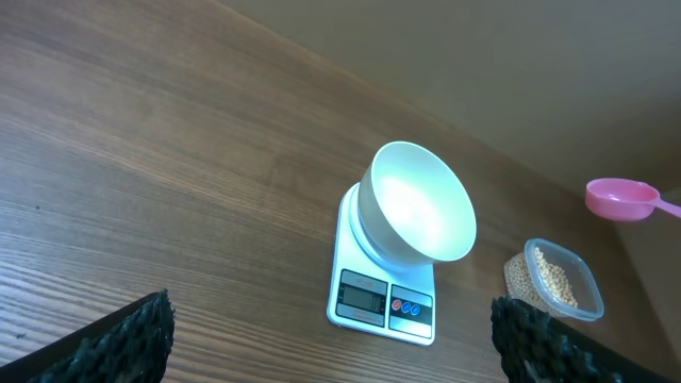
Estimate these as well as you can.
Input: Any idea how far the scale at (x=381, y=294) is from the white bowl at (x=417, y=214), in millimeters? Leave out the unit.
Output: 133
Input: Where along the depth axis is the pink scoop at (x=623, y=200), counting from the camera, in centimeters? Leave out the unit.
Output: 42
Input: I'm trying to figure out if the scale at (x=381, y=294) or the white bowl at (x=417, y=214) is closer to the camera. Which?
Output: scale
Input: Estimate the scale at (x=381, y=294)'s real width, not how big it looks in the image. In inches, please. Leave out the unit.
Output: 6
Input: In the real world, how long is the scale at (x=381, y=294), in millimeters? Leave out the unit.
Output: 248
